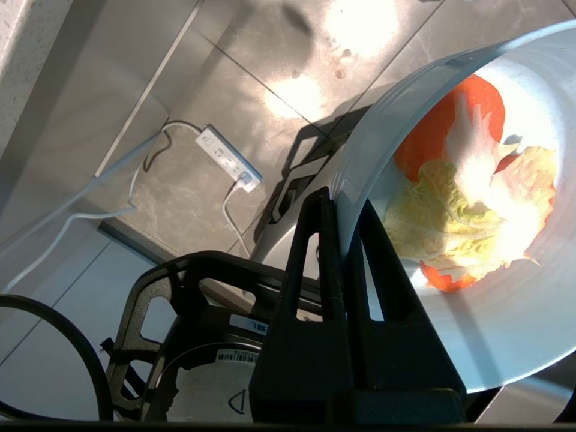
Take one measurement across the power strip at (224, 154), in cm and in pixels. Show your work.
Real span ≈ 20.9 cm
Endpoints: (202, 132), (256, 186)
Apparent span = √((256 − 202)² + (186 − 132)²) = 76 px
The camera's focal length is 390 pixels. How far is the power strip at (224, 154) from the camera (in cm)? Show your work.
Distance = focal length × real span ÷ apparent span = 390 × 20.9 ÷ 76 = 107.2 cm
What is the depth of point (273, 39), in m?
0.951
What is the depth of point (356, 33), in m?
0.933
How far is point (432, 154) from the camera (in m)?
0.181
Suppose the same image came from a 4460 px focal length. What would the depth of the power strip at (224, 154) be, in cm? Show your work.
Distance = focal length × real span ÷ apparent span = 4460 × 20.9 ÷ 76 = 1226.5 cm
